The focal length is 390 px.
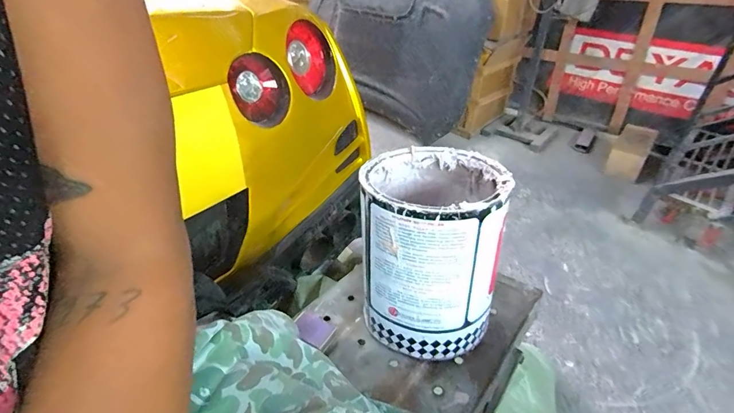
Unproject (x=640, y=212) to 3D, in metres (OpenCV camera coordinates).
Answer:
(1.292, 0.028, 1.853)

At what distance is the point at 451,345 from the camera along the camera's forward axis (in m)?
0.460

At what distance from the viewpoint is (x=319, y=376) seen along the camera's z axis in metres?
0.362

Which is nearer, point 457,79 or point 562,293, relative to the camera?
point 562,293

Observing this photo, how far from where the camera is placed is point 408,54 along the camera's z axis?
8.203 feet

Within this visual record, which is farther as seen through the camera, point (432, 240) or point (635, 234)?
point (635, 234)

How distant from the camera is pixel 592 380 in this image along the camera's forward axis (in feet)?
4.082

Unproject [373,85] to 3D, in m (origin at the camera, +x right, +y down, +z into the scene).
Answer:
(0.044, -0.814, 2.630)

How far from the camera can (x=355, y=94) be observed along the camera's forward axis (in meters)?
1.194

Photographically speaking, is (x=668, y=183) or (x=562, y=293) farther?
(x=668, y=183)

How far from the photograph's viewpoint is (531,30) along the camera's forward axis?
240.9 cm

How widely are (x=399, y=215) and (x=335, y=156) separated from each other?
33.61 inches

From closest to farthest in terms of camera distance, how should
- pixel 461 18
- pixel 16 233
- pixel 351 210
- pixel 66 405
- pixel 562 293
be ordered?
1. pixel 16 233
2. pixel 66 405
3. pixel 351 210
4. pixel 562 293
5. pixel 461 18

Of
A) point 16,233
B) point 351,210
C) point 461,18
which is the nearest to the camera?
point 16,233

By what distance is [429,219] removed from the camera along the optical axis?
0.374 m

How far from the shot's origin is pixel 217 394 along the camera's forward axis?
0.928 ft

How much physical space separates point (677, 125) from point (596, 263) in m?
1.289

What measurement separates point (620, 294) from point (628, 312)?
11.6 cm

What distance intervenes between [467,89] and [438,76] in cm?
20.2

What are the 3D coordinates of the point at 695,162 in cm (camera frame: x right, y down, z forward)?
(175.5, -23.5, 209.5)

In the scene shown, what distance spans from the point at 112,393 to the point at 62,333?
1.69 inches

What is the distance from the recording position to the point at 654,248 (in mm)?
1824

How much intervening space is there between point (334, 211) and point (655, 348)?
119.5 cm
